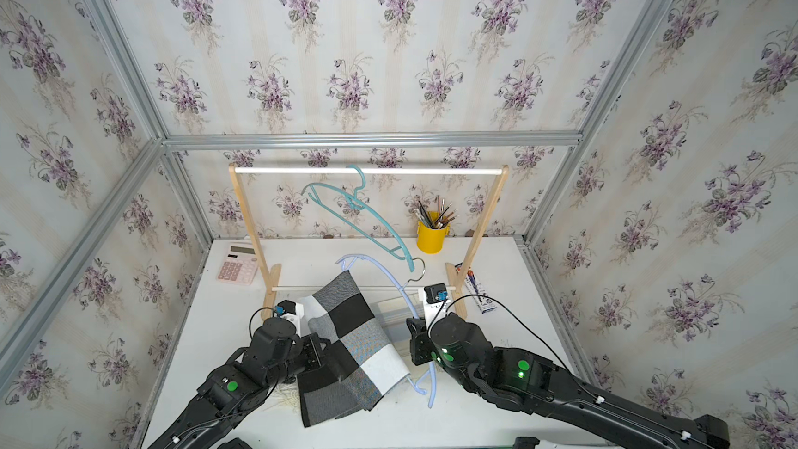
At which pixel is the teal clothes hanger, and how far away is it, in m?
(392, 252), 0.819 m
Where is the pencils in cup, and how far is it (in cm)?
(444, 215), 114.1 cm
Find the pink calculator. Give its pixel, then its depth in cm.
(238, 264), 112.9 cm
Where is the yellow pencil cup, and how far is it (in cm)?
(430, 240), 116.7 cm
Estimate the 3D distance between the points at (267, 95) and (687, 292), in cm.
108.3
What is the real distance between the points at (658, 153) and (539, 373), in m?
0.663
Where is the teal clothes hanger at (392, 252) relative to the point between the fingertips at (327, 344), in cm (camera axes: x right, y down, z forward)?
15.3, -20.9, 7.0
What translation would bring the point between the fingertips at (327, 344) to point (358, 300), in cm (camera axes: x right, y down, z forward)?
6.9, -9.4, 4.6
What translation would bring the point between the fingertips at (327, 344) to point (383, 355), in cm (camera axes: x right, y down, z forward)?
12.3, 1.7, -2.9
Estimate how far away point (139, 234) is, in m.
0.898
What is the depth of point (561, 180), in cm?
106.7
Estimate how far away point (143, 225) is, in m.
0.915
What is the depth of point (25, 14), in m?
0.586
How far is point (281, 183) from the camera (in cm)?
111.4
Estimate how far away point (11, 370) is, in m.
0.523
